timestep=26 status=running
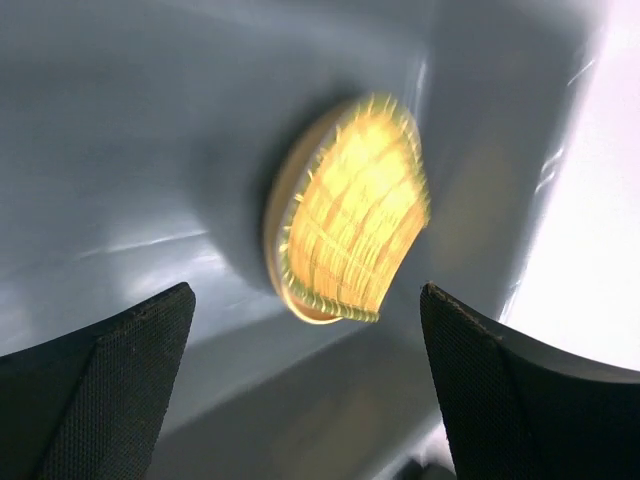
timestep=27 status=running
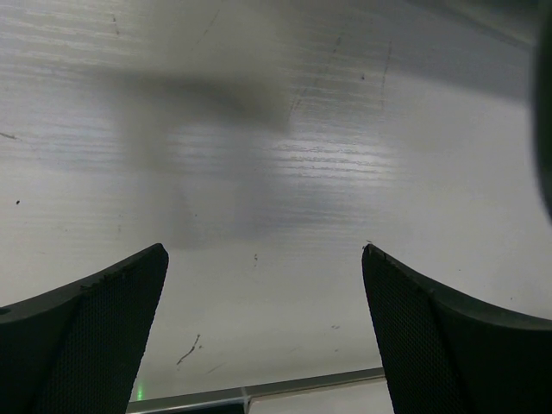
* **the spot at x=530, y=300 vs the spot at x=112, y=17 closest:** The spot at x=112, y=17
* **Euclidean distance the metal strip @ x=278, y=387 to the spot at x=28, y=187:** 28cm
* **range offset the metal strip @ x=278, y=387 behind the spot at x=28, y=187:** 17cm
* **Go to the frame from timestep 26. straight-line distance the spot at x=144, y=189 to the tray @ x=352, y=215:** 18cm
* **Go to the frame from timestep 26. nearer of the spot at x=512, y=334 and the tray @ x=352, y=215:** The spot at x=512, y=334
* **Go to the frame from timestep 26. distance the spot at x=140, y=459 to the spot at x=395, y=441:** 28cm
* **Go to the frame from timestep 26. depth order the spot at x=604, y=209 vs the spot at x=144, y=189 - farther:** The spot at x=604, y=209
